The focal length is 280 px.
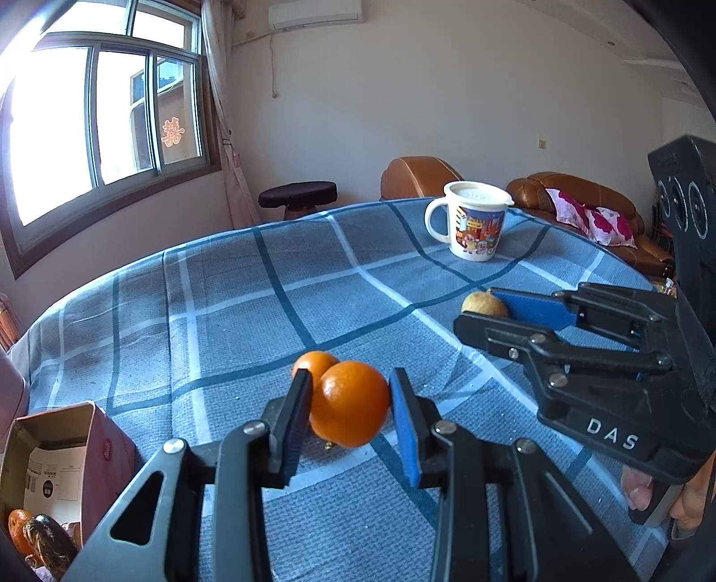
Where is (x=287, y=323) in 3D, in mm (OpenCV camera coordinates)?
(-61, 17, 261)

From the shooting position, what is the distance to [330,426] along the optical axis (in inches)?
4.12

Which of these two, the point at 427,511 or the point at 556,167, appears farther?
the point at 556,167

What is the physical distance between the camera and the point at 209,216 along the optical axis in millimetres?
1810

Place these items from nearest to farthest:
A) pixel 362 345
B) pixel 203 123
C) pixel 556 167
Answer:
pixel 362 345, pixel 203 123, pixel 556 167

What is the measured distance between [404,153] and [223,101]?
158.8cm

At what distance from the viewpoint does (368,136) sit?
199.6 centimetres

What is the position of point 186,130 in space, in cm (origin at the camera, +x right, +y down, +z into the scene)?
(-124.2, -133.5, 148.8)

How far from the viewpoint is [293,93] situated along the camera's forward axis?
177.2 centimetres

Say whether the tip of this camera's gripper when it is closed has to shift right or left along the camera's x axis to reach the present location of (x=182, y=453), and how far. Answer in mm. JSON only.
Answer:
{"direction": "left", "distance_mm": 49}

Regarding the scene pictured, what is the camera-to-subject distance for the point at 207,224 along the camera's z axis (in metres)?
1.797

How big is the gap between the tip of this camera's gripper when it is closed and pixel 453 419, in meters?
0.087

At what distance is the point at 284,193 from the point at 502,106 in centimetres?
211.9

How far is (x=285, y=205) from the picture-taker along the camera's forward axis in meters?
1.924

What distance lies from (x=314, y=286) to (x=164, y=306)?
0.181 m

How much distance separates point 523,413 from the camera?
0.503 feet

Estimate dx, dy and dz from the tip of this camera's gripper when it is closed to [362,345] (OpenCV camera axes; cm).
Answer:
(1.1, -0.1, 10.0)

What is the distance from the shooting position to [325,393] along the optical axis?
10.9 centimetres

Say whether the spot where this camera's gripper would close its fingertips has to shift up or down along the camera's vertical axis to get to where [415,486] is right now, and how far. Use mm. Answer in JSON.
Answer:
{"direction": "down", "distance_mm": 19}

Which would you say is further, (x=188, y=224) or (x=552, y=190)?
(x=552, y=190)

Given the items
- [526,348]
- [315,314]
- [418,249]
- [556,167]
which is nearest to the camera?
[526,348]

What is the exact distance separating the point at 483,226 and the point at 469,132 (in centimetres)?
230.6

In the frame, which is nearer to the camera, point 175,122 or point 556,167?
point 175,122

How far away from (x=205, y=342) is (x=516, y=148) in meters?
2.841

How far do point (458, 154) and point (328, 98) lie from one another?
1236 mm

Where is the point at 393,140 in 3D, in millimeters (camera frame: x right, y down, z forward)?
(367, -1409, 2007)

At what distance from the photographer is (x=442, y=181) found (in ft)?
3.766
